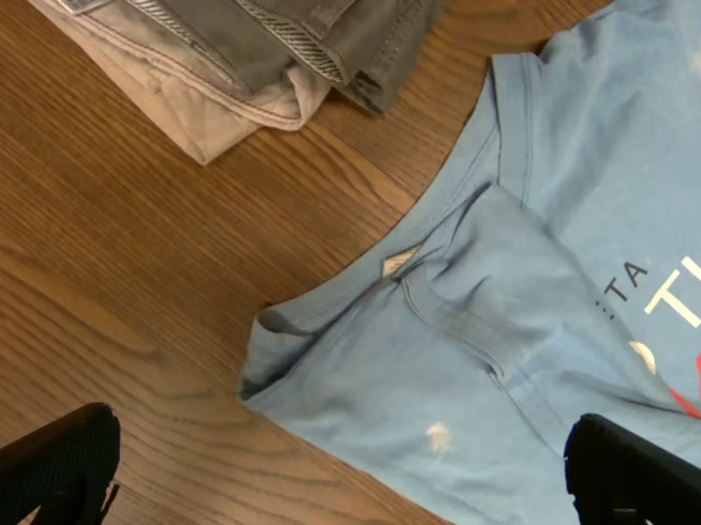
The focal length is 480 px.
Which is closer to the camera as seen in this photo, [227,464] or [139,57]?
[139,57]

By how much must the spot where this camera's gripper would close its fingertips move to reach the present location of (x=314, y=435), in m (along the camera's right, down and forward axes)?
(-0.019, 0.066, 0.179)

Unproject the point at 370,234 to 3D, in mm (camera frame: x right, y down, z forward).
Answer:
(11, -16, 275)

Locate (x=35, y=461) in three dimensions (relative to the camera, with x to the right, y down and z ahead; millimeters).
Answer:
(-47, 30, 70)

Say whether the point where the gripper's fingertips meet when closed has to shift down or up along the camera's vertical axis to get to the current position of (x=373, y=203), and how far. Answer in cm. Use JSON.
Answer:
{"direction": "up", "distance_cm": 6.8}

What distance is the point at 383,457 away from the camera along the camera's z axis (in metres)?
0.278

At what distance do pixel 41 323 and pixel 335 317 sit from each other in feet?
0.565

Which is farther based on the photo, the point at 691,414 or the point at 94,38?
the point at 691,414

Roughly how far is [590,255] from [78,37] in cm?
31.4

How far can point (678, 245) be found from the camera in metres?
0.276

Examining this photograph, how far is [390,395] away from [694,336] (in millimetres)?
183

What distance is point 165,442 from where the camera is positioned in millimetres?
279

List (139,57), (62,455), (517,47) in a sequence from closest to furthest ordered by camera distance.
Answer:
(62,455), (139,57), (517,47)

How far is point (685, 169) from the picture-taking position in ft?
0.897

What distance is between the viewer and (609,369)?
0.903ft

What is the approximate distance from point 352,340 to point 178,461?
12.7 cm

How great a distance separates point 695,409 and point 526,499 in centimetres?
11.4

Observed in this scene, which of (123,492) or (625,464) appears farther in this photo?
(123,492)

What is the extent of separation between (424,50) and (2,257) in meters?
0.273

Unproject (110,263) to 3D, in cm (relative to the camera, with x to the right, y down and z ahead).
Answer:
(-14.0, 0.0, 27.4)

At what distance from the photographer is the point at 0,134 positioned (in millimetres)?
270

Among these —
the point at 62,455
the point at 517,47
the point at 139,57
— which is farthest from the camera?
the point at 517,47

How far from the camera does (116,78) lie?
0.261 metres

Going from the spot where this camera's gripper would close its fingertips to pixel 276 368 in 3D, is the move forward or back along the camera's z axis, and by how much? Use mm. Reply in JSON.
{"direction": "forward", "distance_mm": 177}

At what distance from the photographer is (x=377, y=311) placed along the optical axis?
10.79 inches

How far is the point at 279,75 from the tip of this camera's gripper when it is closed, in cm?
17.3

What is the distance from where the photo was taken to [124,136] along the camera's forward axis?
27.1 centimetres
